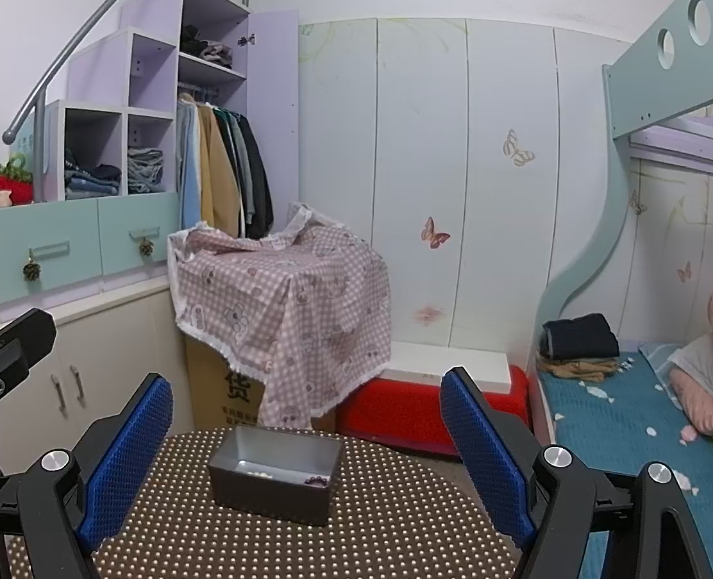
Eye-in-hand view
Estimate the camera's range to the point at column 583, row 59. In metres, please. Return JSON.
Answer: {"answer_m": 1.29}
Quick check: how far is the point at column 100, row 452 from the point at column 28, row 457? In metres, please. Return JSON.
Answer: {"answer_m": 1.04}
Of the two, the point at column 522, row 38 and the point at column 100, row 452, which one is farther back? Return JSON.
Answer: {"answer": "point at column 522, row 38"}
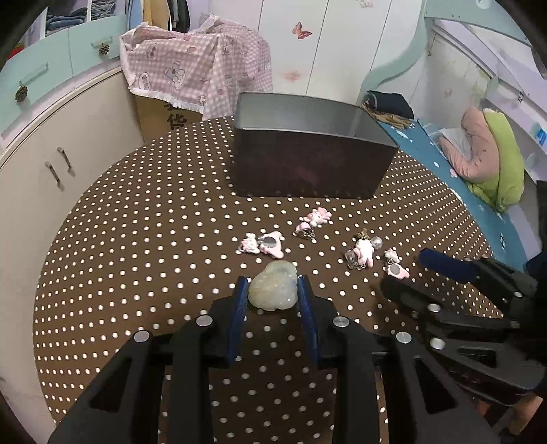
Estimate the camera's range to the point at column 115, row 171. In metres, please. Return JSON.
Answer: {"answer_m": 0.20}
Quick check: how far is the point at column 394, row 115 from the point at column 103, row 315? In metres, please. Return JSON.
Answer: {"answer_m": 1.54}
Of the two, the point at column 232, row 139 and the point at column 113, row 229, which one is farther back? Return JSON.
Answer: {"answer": "point at column 232, row 139"}
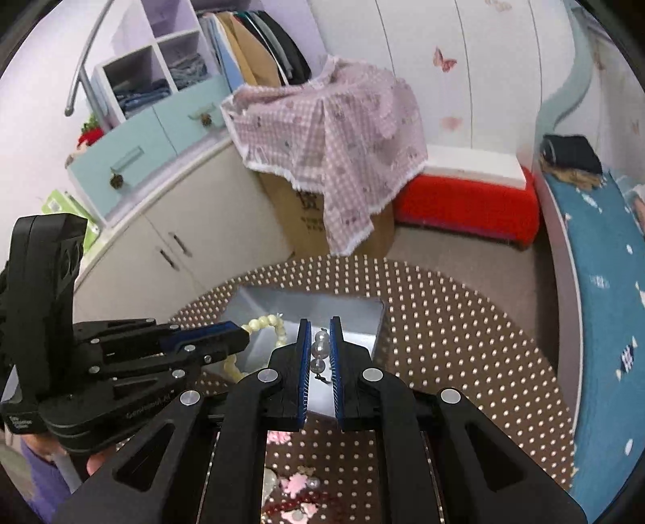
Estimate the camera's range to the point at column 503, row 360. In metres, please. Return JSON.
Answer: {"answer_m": 0.17}
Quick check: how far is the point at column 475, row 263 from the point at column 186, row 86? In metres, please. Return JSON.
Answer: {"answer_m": 1.56}
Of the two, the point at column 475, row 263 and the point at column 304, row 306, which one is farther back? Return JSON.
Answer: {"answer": "point at column 475, row 263"}
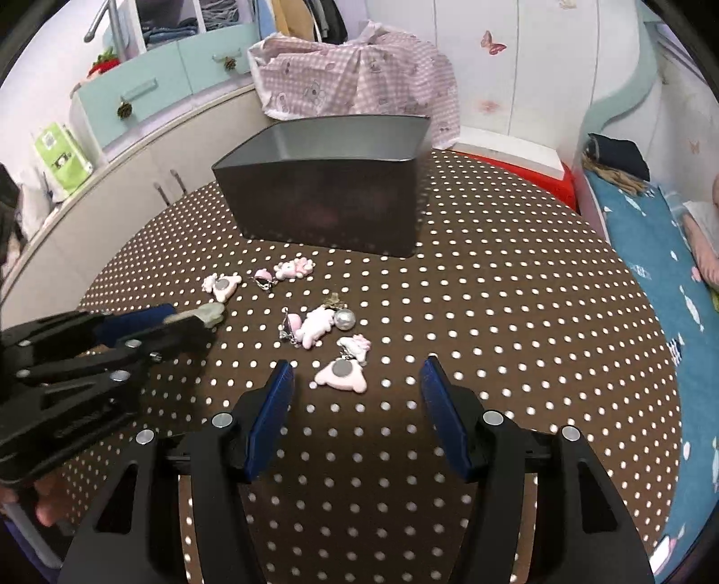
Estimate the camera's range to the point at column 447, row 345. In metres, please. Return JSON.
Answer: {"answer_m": 0.14}
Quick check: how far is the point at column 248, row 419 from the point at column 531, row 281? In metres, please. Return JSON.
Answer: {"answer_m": 0.17}
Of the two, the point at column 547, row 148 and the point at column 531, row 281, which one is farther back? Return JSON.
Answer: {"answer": "point at column 547, row 148"}
